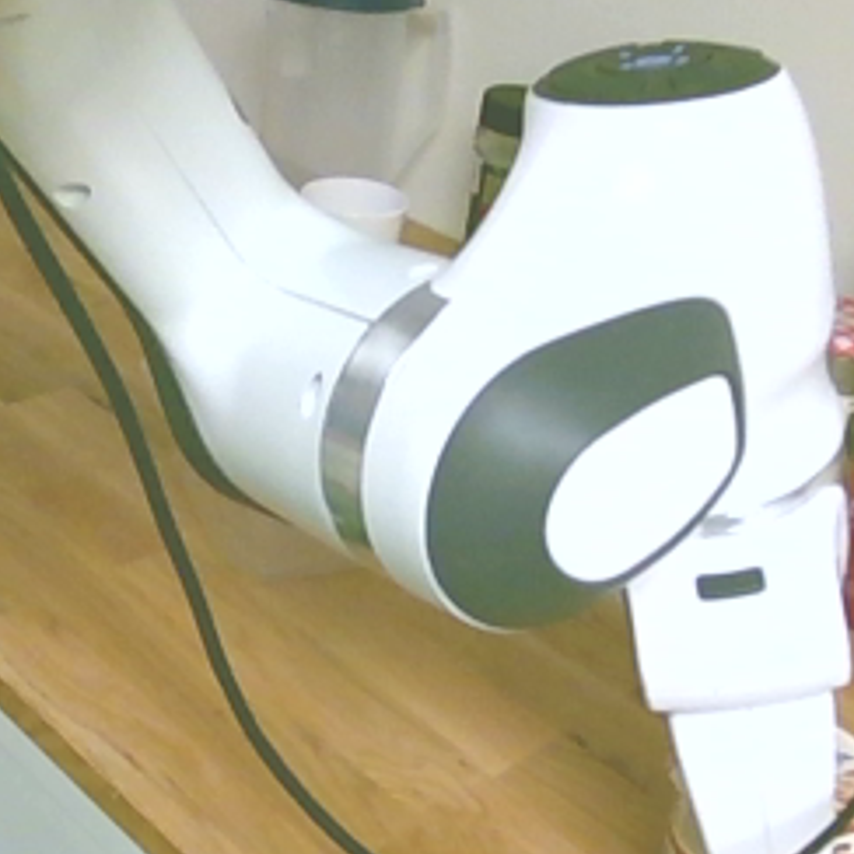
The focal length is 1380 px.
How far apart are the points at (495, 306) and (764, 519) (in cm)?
12.7
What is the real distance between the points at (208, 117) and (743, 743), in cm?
24.6
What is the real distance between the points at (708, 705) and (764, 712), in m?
0.020
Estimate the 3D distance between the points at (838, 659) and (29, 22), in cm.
28.0
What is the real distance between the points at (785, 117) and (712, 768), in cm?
19.2
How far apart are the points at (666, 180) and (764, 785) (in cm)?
18.7
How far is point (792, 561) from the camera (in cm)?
43.1
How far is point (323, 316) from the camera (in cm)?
39.9
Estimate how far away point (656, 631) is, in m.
0.433
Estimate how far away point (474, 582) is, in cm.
36.5
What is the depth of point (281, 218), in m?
0.425
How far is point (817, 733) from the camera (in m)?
0.425
